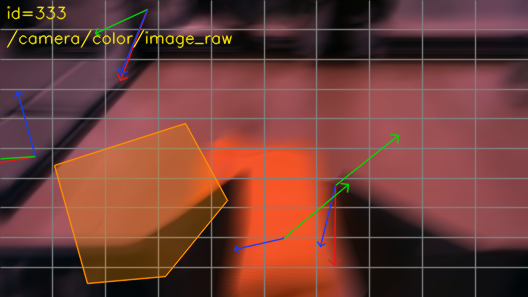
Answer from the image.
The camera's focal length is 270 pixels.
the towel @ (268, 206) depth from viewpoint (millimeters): 232
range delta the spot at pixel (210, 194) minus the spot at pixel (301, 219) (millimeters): -134
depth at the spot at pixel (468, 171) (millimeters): 278
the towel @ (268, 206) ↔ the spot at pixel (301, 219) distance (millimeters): 31
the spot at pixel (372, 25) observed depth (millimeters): 469
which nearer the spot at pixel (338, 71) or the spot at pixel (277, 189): spot at pixel (277, 189)
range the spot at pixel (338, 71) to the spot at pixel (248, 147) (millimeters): 253
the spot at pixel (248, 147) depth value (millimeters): 279
